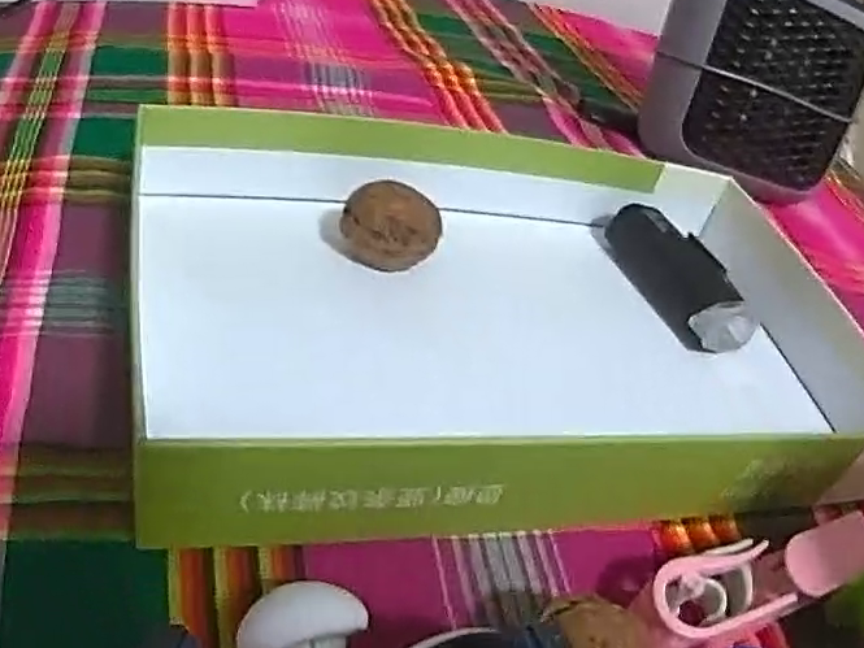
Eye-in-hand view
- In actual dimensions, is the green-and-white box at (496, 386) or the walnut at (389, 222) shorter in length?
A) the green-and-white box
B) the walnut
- B)
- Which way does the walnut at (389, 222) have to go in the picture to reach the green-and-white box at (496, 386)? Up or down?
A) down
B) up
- A)
